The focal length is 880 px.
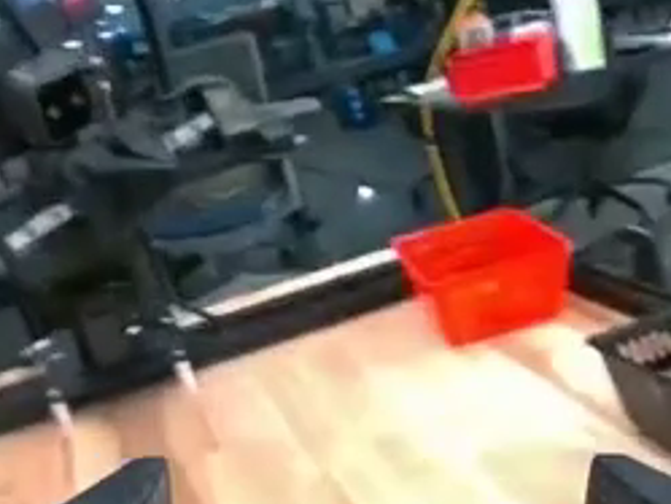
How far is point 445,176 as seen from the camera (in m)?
3.332

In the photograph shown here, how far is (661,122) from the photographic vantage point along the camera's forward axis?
4527 millimetres

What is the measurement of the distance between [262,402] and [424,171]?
3280mm

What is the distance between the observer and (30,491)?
0.590 meters

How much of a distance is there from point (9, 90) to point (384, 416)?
0.330m

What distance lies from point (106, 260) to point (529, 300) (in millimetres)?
336

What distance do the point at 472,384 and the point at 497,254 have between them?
218 millimetres

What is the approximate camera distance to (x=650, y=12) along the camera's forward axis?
9.353 ft

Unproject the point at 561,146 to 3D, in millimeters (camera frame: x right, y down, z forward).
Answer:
(933, -426, 3691)

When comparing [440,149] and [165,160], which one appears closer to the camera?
[165,160]

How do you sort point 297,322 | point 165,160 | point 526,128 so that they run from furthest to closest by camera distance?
point 526,128
point 297,322
point 165,160

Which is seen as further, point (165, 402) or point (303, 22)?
point (303, 22)

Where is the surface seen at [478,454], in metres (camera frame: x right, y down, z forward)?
(0.082, 0.117, 0.497)

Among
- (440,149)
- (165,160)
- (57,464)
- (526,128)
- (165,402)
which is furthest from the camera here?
(526,128)

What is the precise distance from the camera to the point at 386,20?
12.278 feet

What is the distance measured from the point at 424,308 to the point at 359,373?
0.120 m

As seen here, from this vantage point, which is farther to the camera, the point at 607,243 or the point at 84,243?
the point at 607,243

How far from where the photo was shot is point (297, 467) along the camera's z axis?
53.2 centimetres

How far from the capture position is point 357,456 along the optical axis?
529 mm

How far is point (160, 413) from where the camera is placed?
0.678 metres

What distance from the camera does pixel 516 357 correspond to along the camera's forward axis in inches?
24.23

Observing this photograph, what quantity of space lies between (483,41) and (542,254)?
2.053m

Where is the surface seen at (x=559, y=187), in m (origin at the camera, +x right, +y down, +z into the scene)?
(0.951, -0.268, 3.789)
